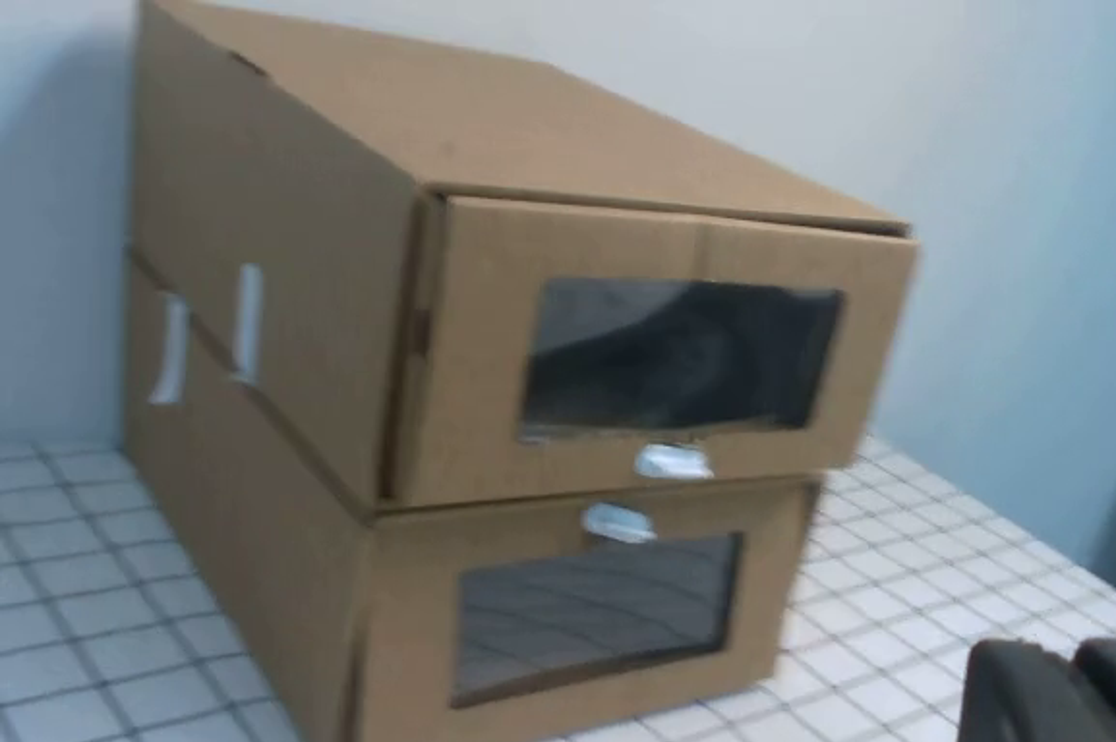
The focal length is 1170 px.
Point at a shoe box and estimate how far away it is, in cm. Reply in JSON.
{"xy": [293, 346], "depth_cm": 52.0}
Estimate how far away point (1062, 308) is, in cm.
126.9
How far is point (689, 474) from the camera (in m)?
0.545
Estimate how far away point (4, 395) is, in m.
0.732
